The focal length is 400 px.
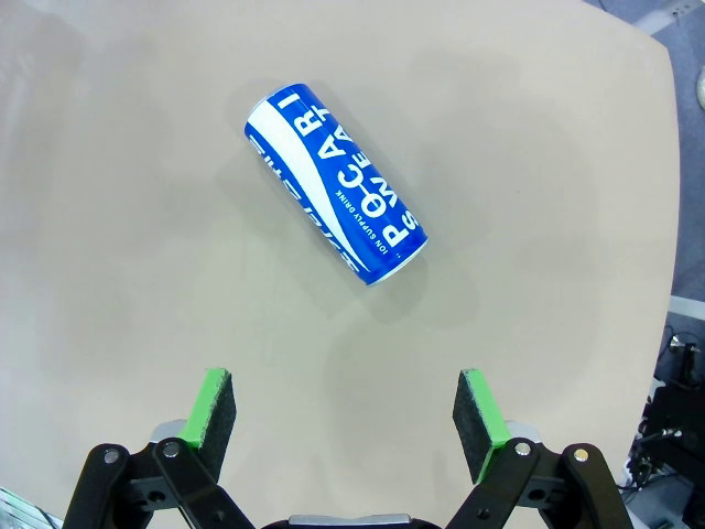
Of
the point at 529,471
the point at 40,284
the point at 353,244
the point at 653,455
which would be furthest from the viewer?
the point at 653,455

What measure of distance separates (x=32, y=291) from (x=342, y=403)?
29.1 cm

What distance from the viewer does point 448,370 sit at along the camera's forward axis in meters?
0.289

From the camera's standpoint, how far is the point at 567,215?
0.934 ft

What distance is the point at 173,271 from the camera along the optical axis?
0.276 meters

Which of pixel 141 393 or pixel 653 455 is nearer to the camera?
pixel 141 393

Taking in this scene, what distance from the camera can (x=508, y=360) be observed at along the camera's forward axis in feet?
0.954

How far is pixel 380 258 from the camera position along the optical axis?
23.2 cm

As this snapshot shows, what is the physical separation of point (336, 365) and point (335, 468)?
0.090 m

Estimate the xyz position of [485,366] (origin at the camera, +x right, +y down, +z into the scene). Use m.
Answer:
(0.100, 0.072, 0.290)

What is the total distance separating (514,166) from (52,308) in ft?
1.317

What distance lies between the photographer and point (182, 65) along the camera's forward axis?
264 millimetres

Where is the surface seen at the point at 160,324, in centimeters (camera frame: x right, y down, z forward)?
(-15.0, 4.0, 27.8)

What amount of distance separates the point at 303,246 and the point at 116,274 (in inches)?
6.03

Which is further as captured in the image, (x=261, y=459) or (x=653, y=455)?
(x=653, y=455)

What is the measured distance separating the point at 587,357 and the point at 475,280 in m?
0.128

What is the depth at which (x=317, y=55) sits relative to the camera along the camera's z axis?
10.57 inches

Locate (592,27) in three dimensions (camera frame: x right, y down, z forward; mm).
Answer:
(222, -231, 274)

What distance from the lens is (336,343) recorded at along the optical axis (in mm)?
284

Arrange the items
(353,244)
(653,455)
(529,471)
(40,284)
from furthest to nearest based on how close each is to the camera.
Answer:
(653,455) → (40,284) → (353,244) → (529,471)

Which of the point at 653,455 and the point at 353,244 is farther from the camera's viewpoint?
the point at 653,455

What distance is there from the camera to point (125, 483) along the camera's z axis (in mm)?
78

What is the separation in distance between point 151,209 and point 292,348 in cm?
15.0
